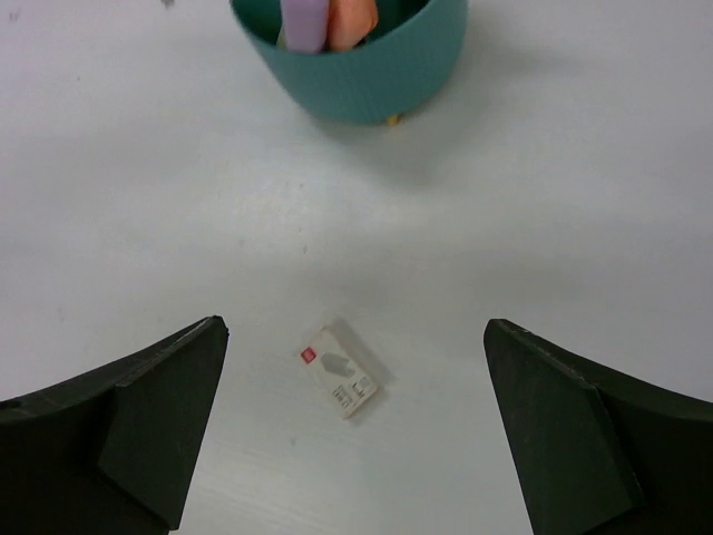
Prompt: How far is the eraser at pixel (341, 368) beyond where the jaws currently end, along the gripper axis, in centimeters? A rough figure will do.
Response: 5 cm.

